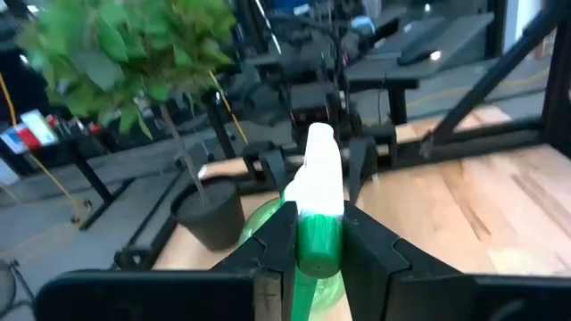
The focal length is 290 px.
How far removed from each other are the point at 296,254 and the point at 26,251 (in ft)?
10.44

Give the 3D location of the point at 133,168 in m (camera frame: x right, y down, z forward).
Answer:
(-1.727, 0.064, 3.205)

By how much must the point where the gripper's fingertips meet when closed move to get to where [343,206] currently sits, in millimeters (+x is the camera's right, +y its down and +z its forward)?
(9, -4, -11)

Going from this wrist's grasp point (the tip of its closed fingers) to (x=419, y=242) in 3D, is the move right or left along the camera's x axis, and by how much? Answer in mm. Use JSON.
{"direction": "right", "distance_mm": 175}

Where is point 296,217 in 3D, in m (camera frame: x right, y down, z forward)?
(0.003, 0.017, 0.091)

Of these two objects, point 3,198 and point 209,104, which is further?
point 3,198

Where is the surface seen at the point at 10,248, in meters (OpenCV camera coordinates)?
(-2.387, 0.731, 2.459)

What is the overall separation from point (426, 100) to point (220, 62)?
8.985 feet

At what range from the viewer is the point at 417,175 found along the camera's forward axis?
20.73 inches

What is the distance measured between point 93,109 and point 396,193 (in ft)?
1.52

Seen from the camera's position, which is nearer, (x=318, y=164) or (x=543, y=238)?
(x=318, y=164)

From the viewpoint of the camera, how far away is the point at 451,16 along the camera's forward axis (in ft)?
3.80

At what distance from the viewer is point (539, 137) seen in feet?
1.64

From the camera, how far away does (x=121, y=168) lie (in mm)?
3323

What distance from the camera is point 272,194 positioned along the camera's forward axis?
60.0cm

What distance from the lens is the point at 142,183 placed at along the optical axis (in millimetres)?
2831

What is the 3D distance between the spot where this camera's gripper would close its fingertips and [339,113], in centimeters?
25.2

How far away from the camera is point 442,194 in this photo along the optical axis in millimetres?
469

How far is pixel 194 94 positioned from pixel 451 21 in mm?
1121

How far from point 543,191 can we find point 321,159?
0.47 metres

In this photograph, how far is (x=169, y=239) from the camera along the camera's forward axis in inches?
22.52

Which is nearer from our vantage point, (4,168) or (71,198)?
(71,198)

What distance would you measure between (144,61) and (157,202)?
2.36 m

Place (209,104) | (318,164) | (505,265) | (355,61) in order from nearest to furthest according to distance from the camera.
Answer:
(318,164)
(505,265)
(355,61)
(209,104)

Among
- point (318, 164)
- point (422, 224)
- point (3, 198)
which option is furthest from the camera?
point (3, 198)

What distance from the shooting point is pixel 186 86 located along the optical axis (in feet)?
1.16

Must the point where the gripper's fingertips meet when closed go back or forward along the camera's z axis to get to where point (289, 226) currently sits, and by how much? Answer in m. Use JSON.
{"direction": "back", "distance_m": 0.029}
